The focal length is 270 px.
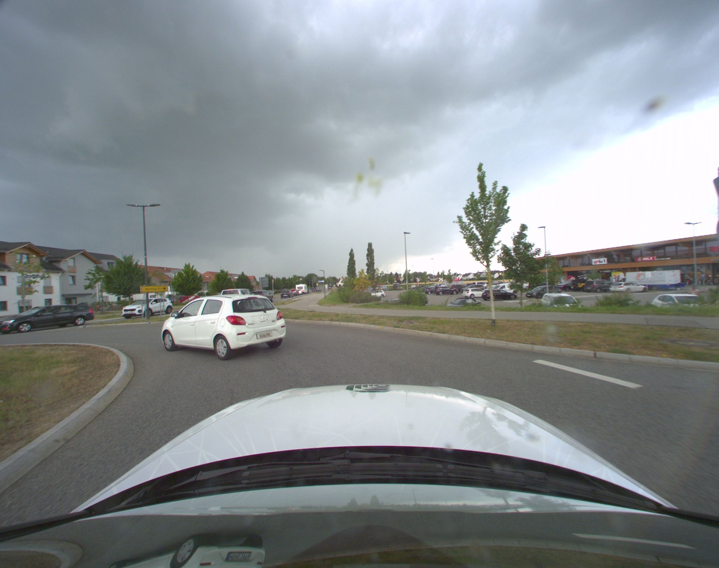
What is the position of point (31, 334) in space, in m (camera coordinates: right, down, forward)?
(-18.93, 2.94, 15.30)

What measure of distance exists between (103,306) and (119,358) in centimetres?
4927

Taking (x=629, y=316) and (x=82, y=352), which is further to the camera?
(x=629, y=316)

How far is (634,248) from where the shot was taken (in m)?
58.8

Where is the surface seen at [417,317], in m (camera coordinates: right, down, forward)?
(2.38, 1.53, 12.07)

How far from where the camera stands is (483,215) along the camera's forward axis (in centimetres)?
879

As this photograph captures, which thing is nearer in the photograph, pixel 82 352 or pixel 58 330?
pixel 82 352

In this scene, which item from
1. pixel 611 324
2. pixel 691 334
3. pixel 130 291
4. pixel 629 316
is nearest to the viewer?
pixel 691 334

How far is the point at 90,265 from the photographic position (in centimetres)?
4196

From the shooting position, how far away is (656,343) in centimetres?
602

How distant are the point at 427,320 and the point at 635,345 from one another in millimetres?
6235

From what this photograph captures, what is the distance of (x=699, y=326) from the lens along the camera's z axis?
7.67 meters

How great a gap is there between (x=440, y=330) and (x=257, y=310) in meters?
5.38

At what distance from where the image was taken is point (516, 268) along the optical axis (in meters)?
16.5

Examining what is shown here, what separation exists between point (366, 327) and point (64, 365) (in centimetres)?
822

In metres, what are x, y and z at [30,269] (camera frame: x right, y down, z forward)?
(-34.79, -1.36, 28.01)

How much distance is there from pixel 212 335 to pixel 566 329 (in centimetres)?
968

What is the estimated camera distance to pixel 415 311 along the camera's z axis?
50.1 feet

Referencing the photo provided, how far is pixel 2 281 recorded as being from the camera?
102 ft

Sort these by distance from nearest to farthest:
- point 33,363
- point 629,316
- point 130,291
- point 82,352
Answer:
1. point 33,363
2. point 82,352
3. point 629,316
4. point 130,291

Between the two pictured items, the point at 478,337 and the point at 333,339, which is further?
the point at 333,339

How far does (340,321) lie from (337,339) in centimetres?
395

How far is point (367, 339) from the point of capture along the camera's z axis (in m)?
8.01
